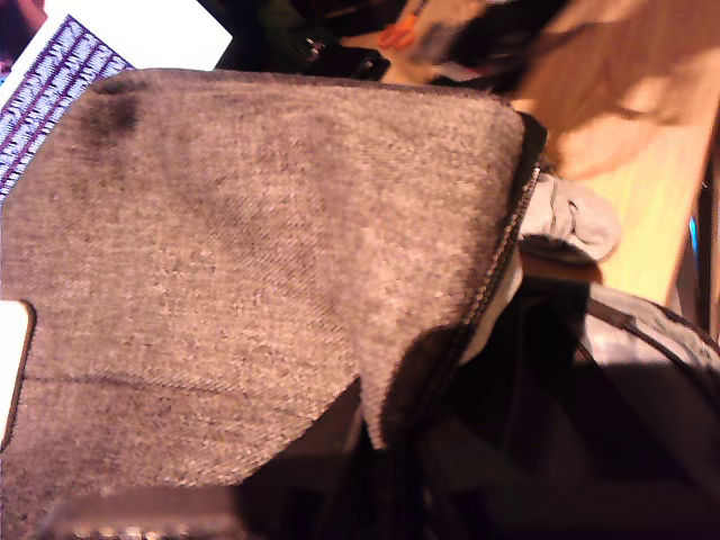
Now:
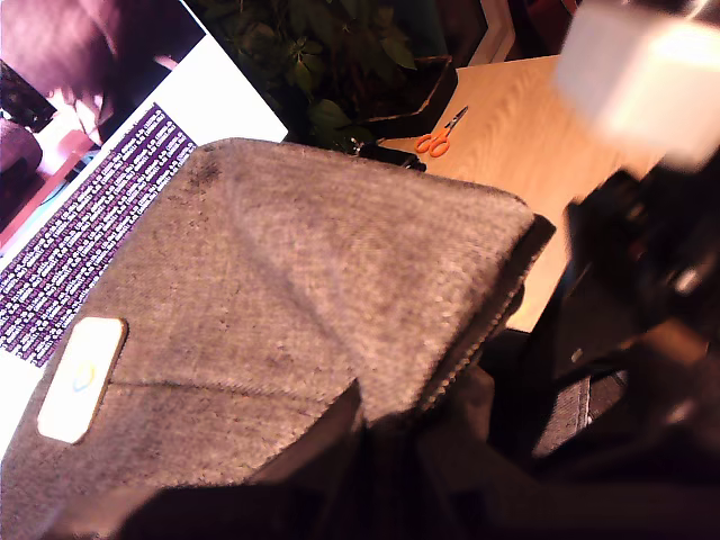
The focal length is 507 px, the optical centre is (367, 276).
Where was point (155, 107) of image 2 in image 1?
[70, 19]
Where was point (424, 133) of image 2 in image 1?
[388, 25]
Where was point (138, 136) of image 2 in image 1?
[54, 54]
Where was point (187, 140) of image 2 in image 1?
[113, 54]
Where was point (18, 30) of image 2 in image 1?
out of view
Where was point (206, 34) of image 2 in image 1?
out of view
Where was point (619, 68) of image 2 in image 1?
out of view
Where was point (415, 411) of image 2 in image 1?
on the gripper
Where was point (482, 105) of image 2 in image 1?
out of view
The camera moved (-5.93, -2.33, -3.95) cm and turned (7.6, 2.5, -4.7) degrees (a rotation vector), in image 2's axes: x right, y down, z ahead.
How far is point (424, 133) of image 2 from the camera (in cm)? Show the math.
Same point in image 1: (388, 25)
Lens distortion: small
With the camera's turn undone = (388, 25) rotated by (-7.6, -2.5, 4.7) degrees = (382, 106)
Parallax in x = 382 - 424 = -42 px
Pixels from centre = 382 - 367 = 15 px
Depth = (focal length * move right - pixels from centre * move ahead) / parallax = (507 * (-5.93) - 15 * (-3.95)) / (-42) = (-3006.51 - (-59.25)) / (-42) = -2947.26 / (-42) = 70.2 cm
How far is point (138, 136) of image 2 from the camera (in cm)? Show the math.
Same point in image 1: (54, 54)
Lens distortion: small
With the camera's turn undone = (54, 54) rotated by (-7.6, -2.5, 4.7) degrees = (56, 101)
Parallax in x = 56 - 138 = -82 px
Pixels from centre = 56 - 367 = -311 px
Depth = (focal length * move right - pixels from centre * move ahead) / parallax = (507 * (-5.93) - (-311) * (-3.95)) / (-82) = (-3006.51 - 1228.45) / (-82) = -4234.96 / (-82) = 51.6 cm
